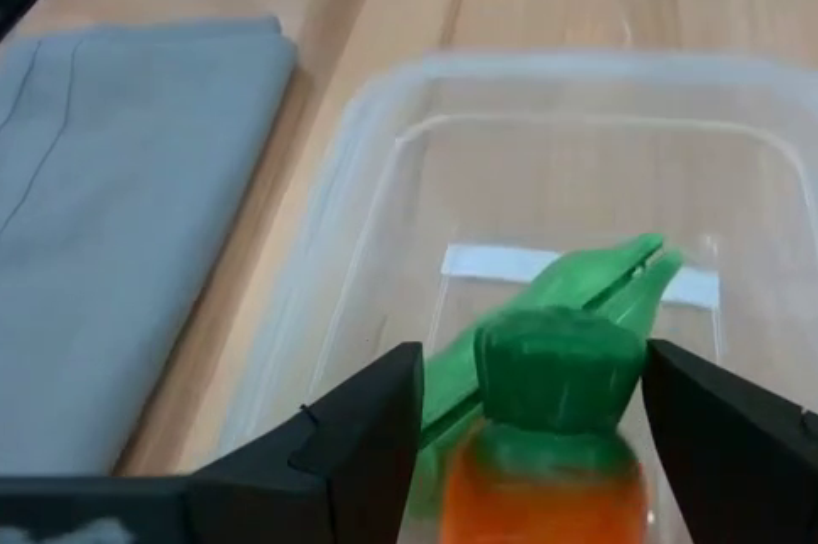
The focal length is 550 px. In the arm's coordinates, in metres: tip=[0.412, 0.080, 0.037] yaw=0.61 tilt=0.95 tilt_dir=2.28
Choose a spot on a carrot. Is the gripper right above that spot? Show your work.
Carrot: at (539, 468)
Going straight down, the gripper lands at: (532, 361)
Gap right in the image ~ 0.000 m
Gap up in the image ~ -0.021 m
Image right, in the arm's axes = (cos(yaw), sin(yaw)) = (cos(0.61), sin(0.61)) = (0.820, 0.573)
Image up, in the arm's axes = (-sin(yaw), cos(yaw)) = (-0.573, 0.820)
Move = gap right * image right + gap up * image up = 0.000 * (0.820, 0.573) + (-0.021) * (-0.573, 0.820) = (0.012, -0.017) m
Goal = tip + move = (0.412, 0.080) + (0.012, -0.017) = (0.424, 0.063) m
Length of the move = sqrt(0.012**2 + (-0.017)**2) = 0.021 m
Lined up (within 0.02 m)? 0.021 >= 0.02, so no
